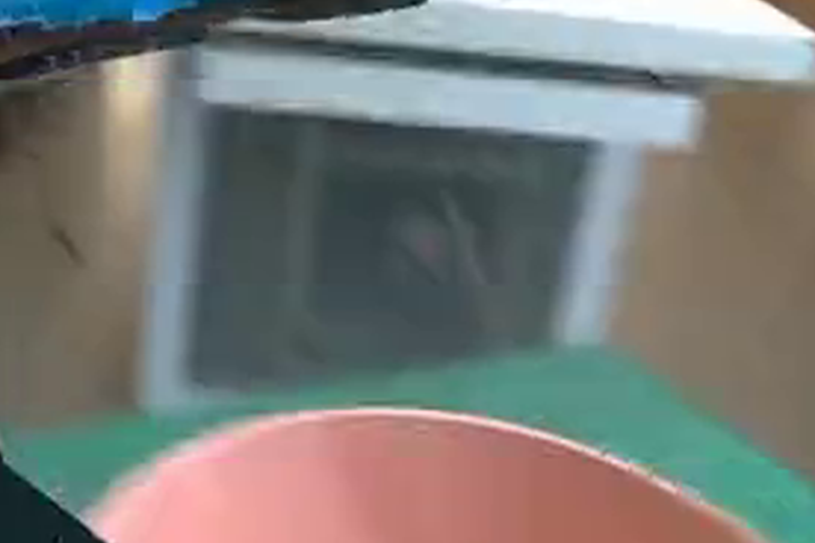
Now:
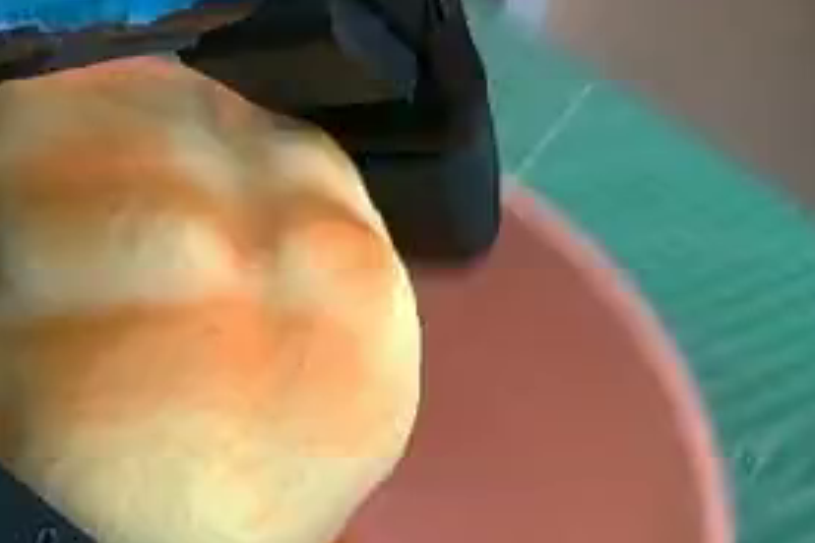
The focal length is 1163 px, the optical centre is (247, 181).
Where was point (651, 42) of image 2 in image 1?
[685, 364]
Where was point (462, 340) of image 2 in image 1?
out of view
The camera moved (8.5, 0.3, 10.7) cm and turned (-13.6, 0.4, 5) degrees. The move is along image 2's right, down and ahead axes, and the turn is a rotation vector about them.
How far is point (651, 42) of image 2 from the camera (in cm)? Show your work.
Same point in image 1: (685, 364)
Lens distortion: small
With the camera's turn undone = (685, 364) rotated by (13.6, -0.4, -5) degrees = (676, 48)
Parallax in x = 676 - 651 = 25 px
Pixels from centre = 676 - 247 = 429 px
Depth = (focal length * move right - pixels from centre * move ahead) / parallax = (1163 * 8.5 - 429 * 10.7) / 25 = (9885.5 - 4590.3) / 25 = 5295.2 / 25 = 211.8 cm
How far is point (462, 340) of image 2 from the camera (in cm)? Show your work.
Same point in image 1: out of view, so can't triangulate
Estimated depth: about 24.0 cm
